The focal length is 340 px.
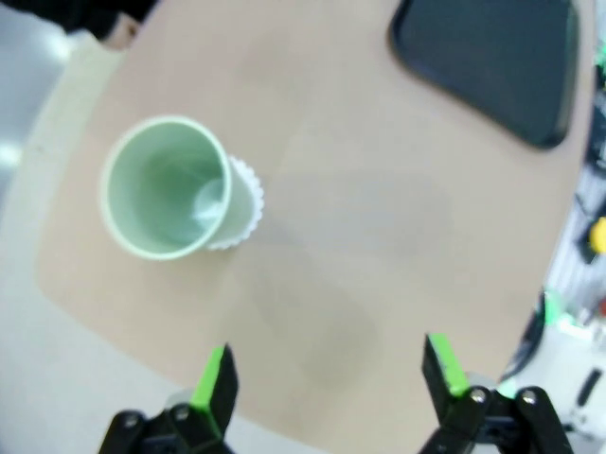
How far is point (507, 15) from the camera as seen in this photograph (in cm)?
34.7

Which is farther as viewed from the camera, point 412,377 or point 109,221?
point 412,377

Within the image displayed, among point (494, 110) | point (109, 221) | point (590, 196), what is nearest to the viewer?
point (109, 221)

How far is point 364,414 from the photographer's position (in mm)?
351

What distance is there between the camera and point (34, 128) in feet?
4.14

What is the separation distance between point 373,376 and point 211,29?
44.4cm

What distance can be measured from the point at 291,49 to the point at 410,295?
0.994 feet

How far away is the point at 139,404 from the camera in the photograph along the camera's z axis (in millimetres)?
1238

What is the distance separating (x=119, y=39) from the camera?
547mm

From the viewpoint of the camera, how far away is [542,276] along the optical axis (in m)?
0.35

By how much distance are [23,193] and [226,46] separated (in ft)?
5.02

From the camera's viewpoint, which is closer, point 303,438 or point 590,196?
point 303,438

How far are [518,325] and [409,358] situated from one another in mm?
145

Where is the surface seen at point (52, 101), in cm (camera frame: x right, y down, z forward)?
(-121.0, -62.9, 126.4)

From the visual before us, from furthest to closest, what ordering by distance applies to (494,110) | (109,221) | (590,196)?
1. (590,196)
2. (494,110)
3. (109,221)

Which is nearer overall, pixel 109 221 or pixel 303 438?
pixel 109 221

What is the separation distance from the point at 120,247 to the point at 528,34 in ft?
1.96

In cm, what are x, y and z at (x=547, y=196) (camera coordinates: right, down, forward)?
(30.2, -4.4, 34.9)

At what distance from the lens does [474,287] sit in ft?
1.15

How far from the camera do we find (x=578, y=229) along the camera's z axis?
0.49 m

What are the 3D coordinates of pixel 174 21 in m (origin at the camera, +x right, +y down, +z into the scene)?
(-0.162, -0.265, 0.356)

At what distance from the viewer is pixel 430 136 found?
1.156ft

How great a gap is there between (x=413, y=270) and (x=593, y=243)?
42.6cm
